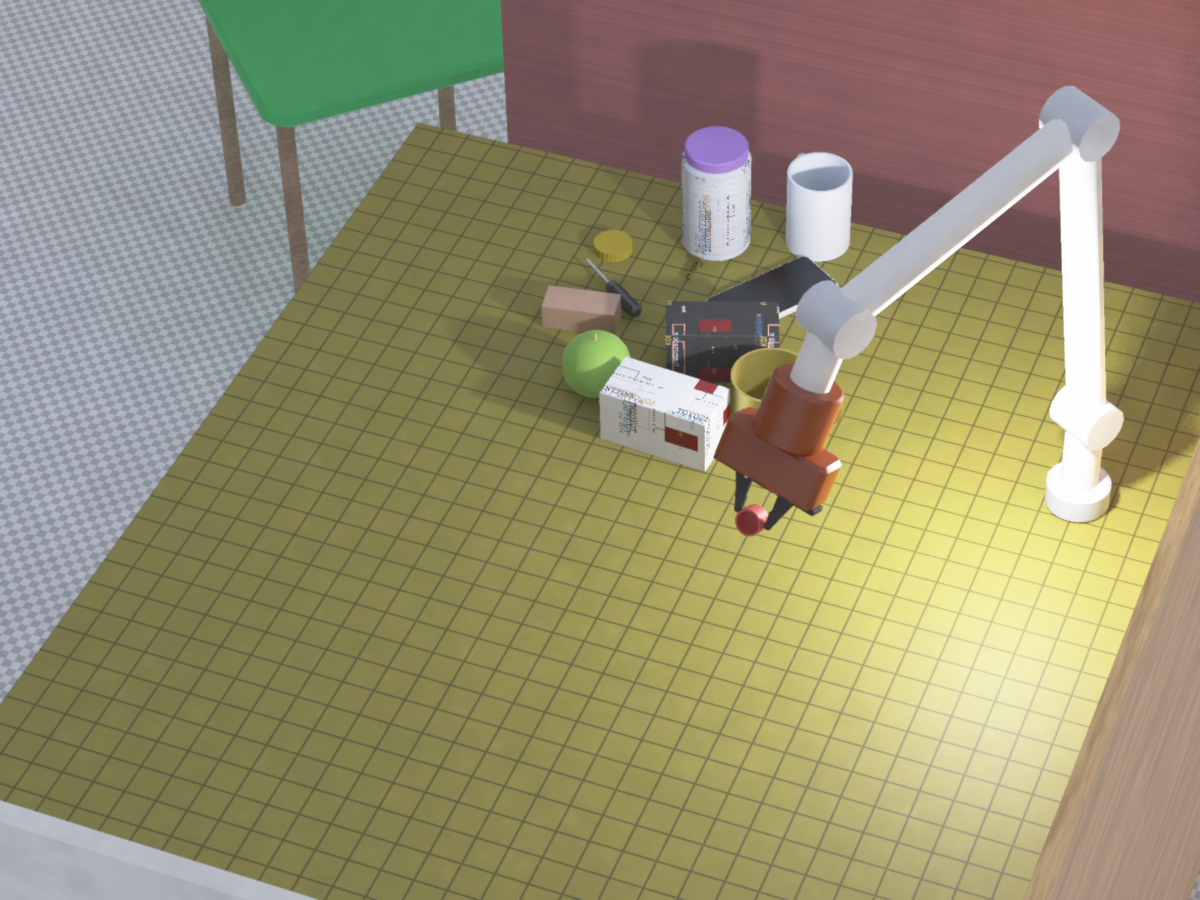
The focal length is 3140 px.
1. Of the two, the block at pixel (581, 310) and the surface at (653, 173), which is closest to the camera? Return JSON.
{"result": "block at pixel (581, 310)"}
2. Find the depth of the box at pixel (717, 335). Measure in meters. Return JSON.
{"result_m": 3.54}
3. The cap at pixel (613, 245): more than 7m from the lens or not? Return JSON.
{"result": false}
4. Distance of the surface at (1120, 457) from camera < 2m? Return JSON.
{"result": false}
5. Not the pixel distance, the real one: how far is the block at pixel (581, 310) from the surface at (1120, 457), in meters? Return JSON.
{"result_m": 0.64}
6. Checking: how far is the surface at (544, 323) from my camera right now, in meters? Return JSON.
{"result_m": 3.66}
7. depth from camera for the surface at (740, 361)
Measure in meters. Return JSON.
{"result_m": 3.50}
